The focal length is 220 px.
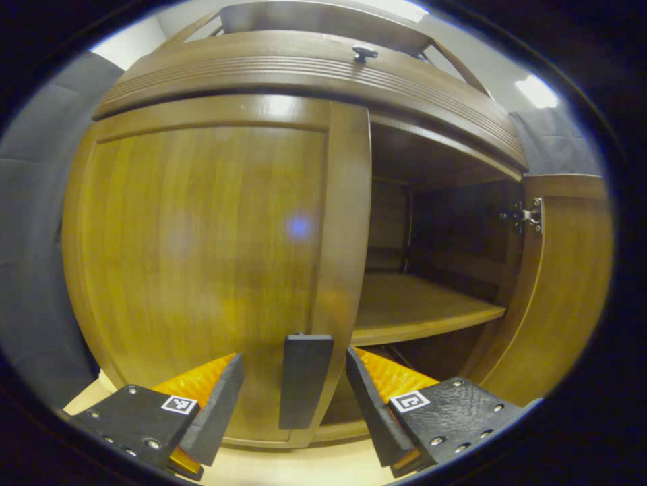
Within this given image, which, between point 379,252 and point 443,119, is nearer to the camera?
point 443,119

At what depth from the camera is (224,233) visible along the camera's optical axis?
4.96 inches

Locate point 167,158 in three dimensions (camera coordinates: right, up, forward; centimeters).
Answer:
(-10.7, 7.0, 11.2)

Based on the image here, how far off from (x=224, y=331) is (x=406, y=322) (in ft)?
0.570

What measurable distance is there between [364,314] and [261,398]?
145 mm

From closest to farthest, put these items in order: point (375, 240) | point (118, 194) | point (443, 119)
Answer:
point (118, 194) → point (443, 119) → point (375, 240)

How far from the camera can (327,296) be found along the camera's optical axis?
138 millimetres

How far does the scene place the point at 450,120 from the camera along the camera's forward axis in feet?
0.551

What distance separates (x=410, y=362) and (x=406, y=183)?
52.4cm

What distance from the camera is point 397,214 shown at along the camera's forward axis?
1.797 feet

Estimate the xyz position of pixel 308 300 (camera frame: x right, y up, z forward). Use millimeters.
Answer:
(-9, -43, 140)

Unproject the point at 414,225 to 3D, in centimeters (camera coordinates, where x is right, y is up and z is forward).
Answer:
(23.9, 5.0, 52.9)

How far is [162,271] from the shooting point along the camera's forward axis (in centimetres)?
11.9

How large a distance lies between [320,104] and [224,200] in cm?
10.6

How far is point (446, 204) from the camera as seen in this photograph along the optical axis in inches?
15.90

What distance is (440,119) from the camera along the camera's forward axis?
6.58 inches

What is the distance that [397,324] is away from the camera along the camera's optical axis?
198mm

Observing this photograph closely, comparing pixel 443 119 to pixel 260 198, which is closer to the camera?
pixel 260 198

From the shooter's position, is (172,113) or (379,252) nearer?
(172,113)

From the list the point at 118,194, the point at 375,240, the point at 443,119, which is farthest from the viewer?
the point at 375,240

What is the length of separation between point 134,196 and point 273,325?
5.89 inches

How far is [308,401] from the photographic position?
0.382 feet

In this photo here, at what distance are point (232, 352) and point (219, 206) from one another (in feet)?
0.403
